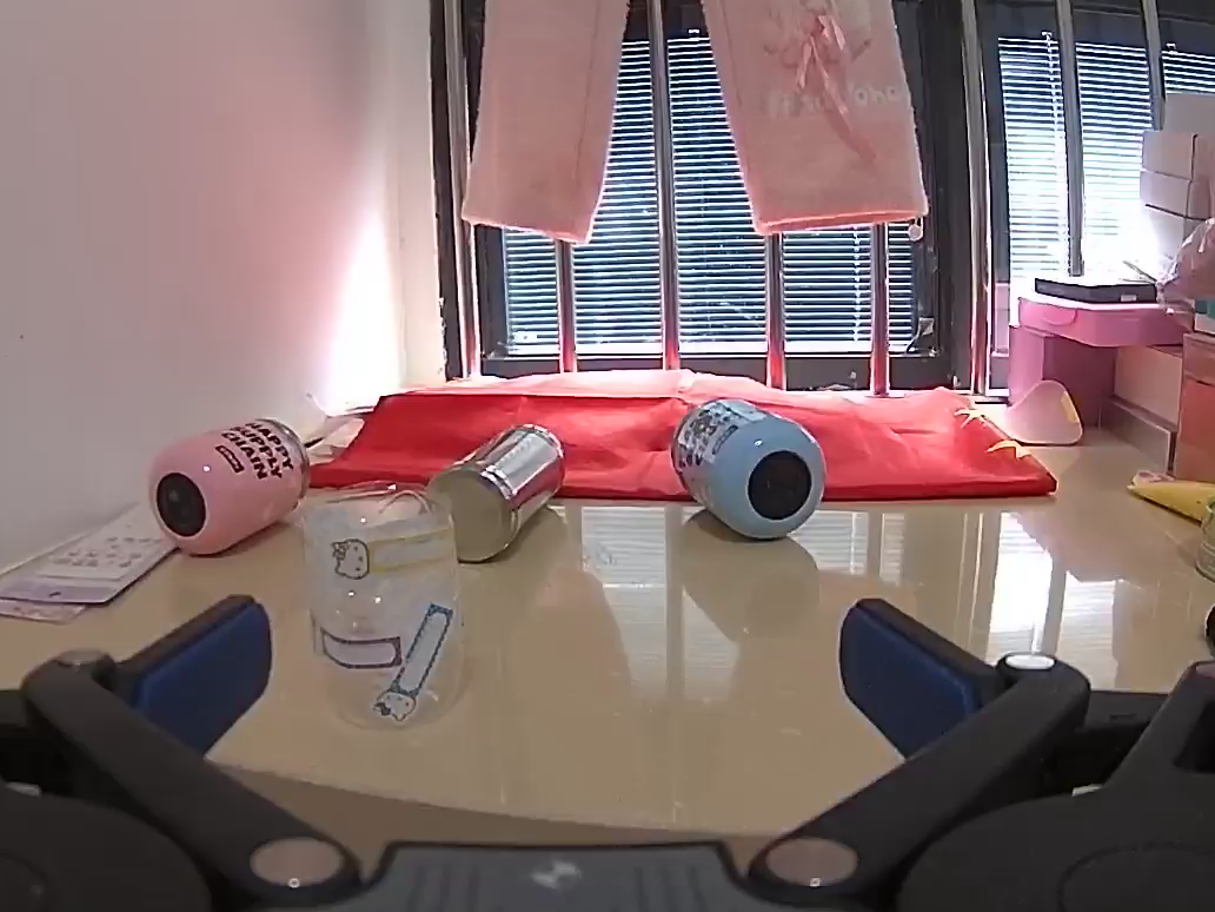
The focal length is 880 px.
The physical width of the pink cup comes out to 0.078 metres.
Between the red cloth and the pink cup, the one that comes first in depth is the pink cup.
